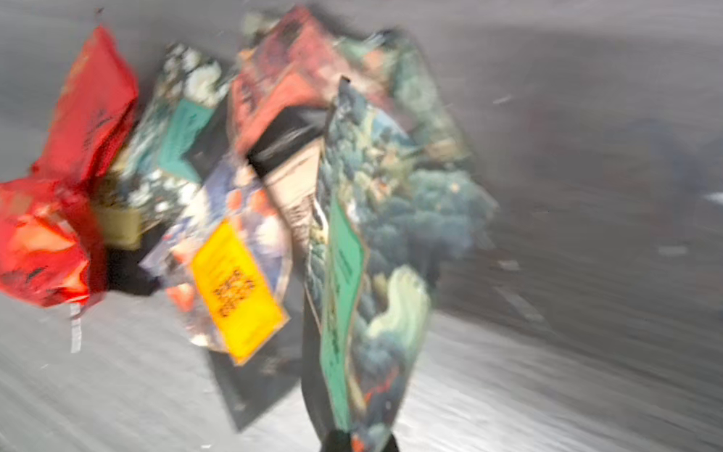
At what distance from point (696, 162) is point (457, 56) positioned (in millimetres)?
89

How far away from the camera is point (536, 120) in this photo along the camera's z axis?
0.174m

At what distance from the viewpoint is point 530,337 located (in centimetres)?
17.4

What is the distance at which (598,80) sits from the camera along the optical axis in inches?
6.53

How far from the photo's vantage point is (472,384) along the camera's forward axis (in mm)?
182

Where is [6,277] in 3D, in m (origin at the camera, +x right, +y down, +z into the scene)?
(-0.179, 0.023, 0.255)

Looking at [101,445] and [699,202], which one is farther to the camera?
[101,445]

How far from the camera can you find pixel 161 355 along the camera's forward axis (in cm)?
24.6

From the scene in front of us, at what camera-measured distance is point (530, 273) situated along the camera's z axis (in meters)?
0.174

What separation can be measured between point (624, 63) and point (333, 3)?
0.123 metres

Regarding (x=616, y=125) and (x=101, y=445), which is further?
(x=101, y=445)

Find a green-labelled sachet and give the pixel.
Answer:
(377, 265)

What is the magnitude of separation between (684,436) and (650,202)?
68 millimetres

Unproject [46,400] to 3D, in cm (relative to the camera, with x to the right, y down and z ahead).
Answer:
(-17.2, 8.7, 28.1)

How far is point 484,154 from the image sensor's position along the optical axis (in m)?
0.182

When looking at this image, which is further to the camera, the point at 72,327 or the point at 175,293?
the point at 72,327

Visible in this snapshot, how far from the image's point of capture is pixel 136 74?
0.868 feet

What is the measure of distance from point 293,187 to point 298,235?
18 millimetres
